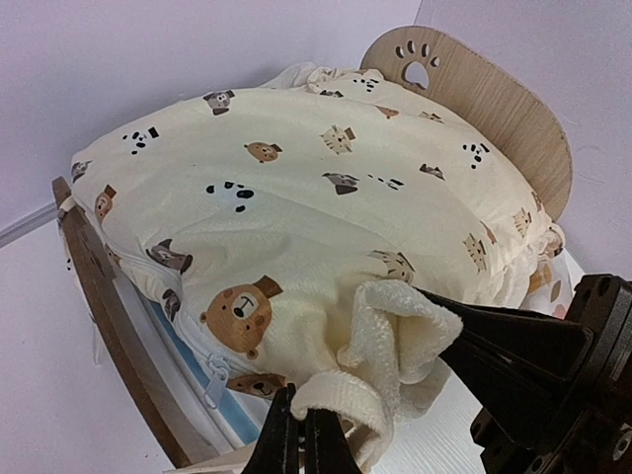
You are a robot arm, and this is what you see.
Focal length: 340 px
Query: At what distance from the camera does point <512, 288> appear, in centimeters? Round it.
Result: Around 32 centimeters.
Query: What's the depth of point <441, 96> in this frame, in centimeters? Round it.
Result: Roughly 42 centimeters.
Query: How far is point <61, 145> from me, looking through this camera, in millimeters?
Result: That's 408 millimeters.
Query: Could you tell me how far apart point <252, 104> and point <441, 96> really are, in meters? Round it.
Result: It comes to 0.28 meters.
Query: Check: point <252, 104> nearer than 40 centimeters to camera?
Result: Yes
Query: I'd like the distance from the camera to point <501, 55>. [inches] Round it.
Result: About 21 inches from the camera.
